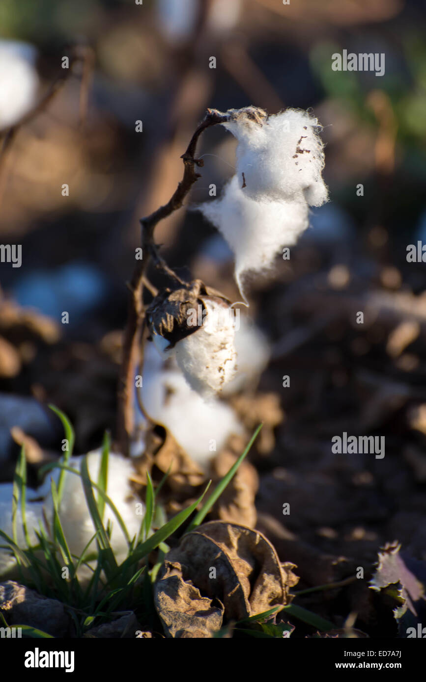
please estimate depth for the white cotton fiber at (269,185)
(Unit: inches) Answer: The depth is 10.6 in.
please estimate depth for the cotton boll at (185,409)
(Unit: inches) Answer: The depth is 15.5 in.
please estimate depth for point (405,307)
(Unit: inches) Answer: The depth is 18.8 in.
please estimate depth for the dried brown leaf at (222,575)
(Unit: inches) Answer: The depth is 11.9 in.
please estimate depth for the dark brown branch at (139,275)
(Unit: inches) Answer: The depth is 12.3 in.
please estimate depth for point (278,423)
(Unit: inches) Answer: The depth is 17.6 in.
